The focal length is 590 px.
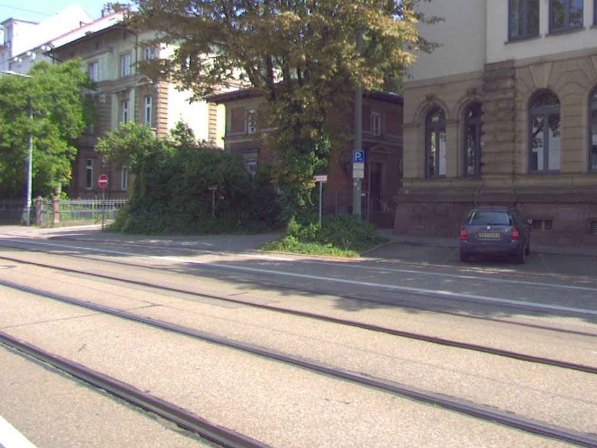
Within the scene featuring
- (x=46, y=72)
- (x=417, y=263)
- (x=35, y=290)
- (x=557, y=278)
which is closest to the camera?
(x=35, y=290)

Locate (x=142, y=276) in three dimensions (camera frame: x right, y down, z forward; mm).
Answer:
(-2845, 930, 11662)

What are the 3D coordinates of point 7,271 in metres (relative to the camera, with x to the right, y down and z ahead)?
(-5.66, 0.87, 12.79)

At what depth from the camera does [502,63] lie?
66.6ft

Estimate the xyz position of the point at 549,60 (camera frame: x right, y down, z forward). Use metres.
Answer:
(8.61, -5.47, 18.96)

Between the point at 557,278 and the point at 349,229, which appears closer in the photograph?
the point at 557,278

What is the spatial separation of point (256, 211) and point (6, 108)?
61.3ft

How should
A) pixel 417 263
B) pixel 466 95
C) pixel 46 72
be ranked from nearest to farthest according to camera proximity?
pixel 417 263
pixel 466 95
pixel 46 72

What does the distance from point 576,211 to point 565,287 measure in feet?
31.9

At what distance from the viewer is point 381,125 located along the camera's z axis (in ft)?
107

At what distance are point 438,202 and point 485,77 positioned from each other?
529cm

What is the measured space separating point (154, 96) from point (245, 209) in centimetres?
1487

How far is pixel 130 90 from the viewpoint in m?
41.7

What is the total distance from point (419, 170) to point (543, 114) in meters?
6.19

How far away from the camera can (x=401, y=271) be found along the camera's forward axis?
41.2ft

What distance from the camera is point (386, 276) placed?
463 inches

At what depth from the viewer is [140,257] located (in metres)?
15.9

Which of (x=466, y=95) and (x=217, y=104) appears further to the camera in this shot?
(x=217, y=104)

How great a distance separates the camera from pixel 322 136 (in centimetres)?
1962

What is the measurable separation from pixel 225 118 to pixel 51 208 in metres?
12.3

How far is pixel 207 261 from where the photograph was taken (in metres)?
15.0

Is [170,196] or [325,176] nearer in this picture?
[325,176]

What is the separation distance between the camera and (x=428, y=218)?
77.8 ft
